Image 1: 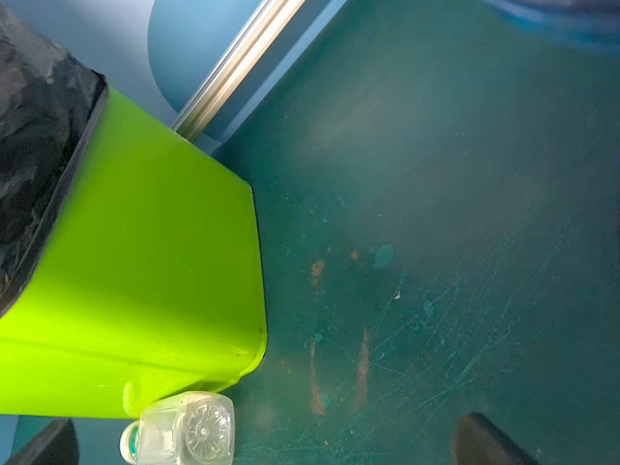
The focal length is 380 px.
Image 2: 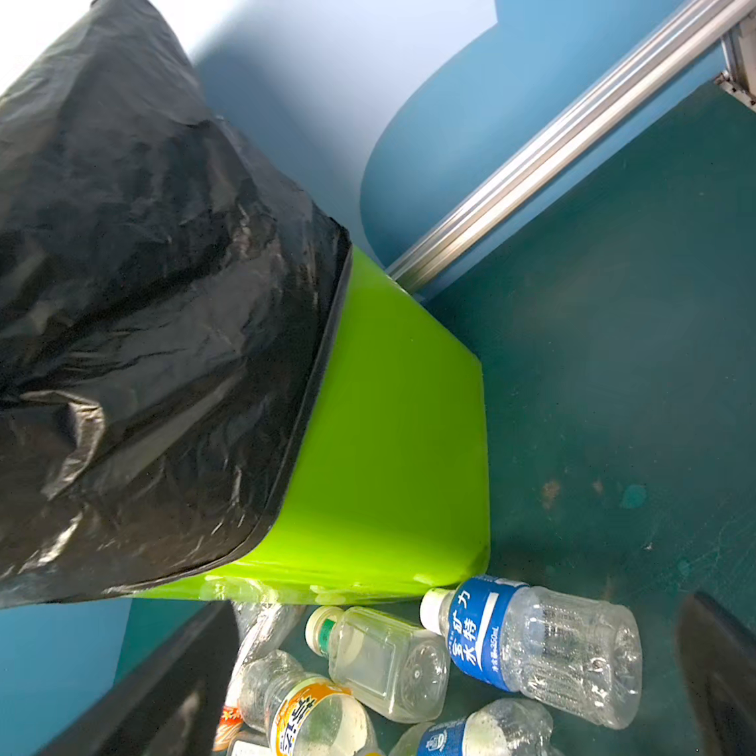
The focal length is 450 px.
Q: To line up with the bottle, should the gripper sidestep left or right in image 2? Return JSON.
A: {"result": "right"}
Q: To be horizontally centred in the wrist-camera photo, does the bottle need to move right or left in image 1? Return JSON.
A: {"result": "right"}
